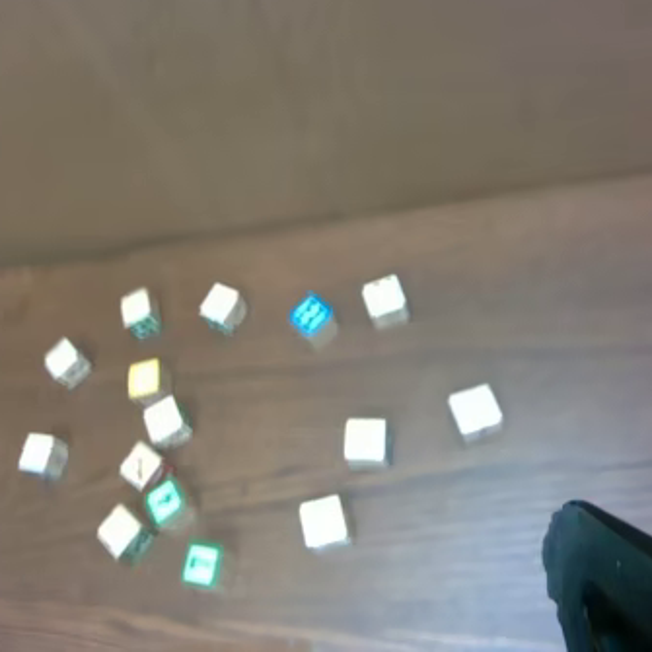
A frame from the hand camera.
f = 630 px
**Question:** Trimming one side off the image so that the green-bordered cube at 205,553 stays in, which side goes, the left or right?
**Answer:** right

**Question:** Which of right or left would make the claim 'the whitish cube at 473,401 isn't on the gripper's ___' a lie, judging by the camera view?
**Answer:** right

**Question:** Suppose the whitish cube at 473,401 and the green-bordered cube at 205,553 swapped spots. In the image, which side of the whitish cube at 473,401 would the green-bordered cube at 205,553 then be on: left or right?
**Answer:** right

